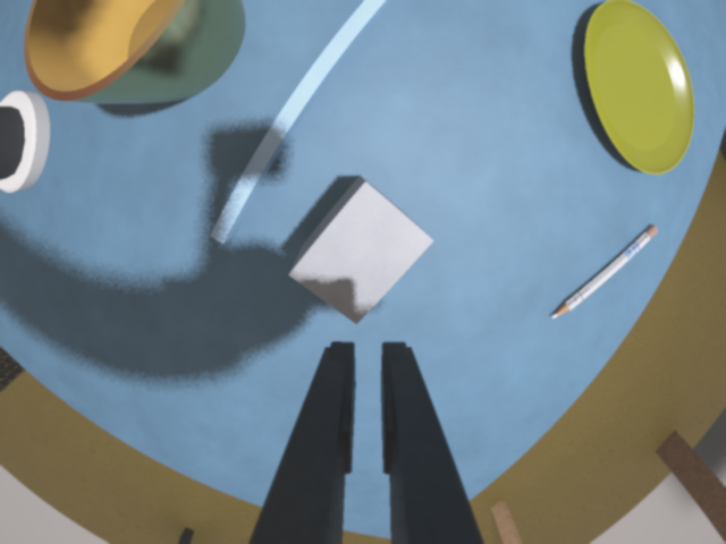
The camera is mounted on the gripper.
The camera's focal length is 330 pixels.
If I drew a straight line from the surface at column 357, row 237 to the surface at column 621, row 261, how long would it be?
0.234m.
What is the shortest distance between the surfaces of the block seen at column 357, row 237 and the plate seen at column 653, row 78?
0.161m.
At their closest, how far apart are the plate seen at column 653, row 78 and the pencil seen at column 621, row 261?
0.049m.
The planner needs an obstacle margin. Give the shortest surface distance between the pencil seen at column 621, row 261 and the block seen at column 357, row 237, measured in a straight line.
0.147m.
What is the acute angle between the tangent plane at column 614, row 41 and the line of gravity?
90°.
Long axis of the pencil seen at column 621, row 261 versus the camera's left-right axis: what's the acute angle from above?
36°.
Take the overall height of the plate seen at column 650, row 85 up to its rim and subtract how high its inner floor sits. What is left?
0.012m.
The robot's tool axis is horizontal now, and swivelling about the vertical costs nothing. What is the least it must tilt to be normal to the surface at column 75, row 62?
4°.
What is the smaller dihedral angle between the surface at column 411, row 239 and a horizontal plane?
0°.
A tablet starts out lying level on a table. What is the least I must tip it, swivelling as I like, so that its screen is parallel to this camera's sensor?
19°.
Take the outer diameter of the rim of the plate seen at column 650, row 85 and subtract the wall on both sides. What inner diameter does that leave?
0.148m.
